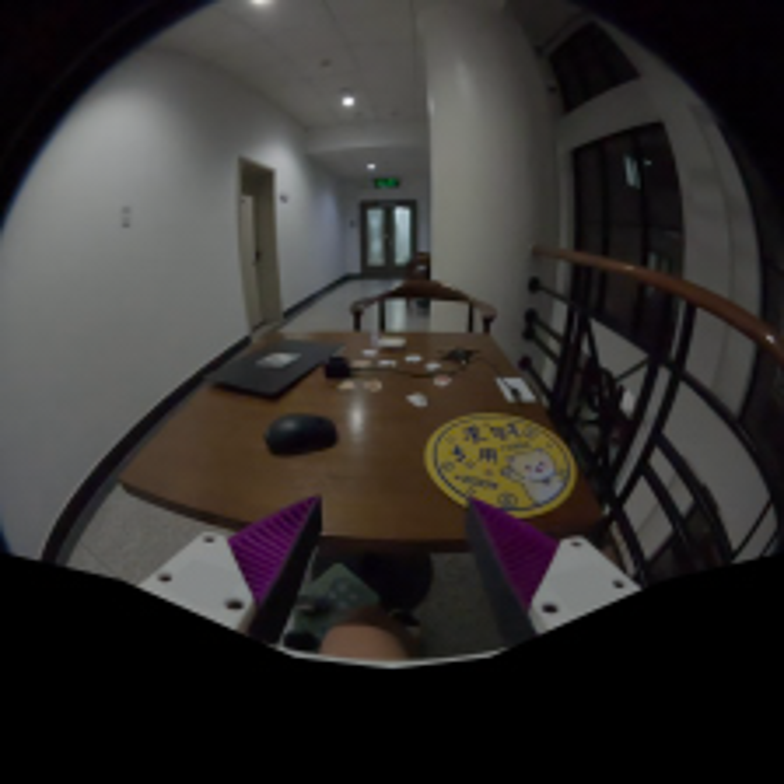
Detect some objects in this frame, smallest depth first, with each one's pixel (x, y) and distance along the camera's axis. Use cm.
yellow round fan: [519, 467], 38.5 cm
black computer mouse: [306, 432], 42.8 cm
black power adapter: [337, 365], 62.9 cm
black laptop: [267, 372], 64.0 cm
wooden chair: [414, 288], 155.3 cm

